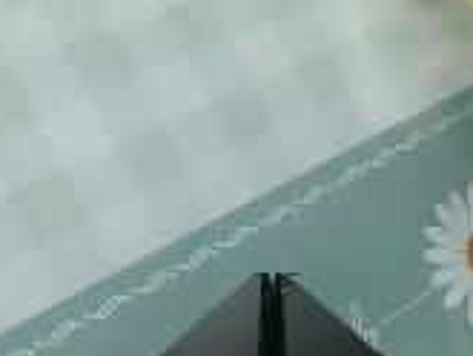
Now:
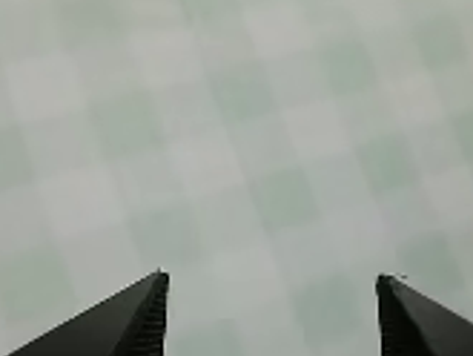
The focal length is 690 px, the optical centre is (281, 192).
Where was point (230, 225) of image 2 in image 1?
[41, 72]
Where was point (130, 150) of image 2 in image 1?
out of view
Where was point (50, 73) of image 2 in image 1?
out of view
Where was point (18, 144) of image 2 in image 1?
out of view
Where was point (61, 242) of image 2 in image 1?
out of view
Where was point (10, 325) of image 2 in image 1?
out of view
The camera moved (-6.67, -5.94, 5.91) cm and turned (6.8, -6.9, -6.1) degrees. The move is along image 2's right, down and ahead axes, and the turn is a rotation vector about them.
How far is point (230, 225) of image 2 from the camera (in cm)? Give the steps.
In image 1: (41, 72)
Lens distortion: small
Corrected for the turn = (41, 72) rotated by (-6.8, 6.9, 6.1) degrees = (143, 138)
Parallax in x = 143 − 230 = -87 px
Pixels from centre = 143 − 281 = -138 px
Depth = (focal length × move right − pixels from centre × move ahead) / parallax = (690 × (-6.67) − (-138) × 5.91) / (-87) = (-4602.3 − (-815.58)) / (-87) = -3786.72 / (-87) = 43.5 cm
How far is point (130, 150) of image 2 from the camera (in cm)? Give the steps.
In image 1: out of view, so can't triangulate
Depth ≈ 42.9 cm
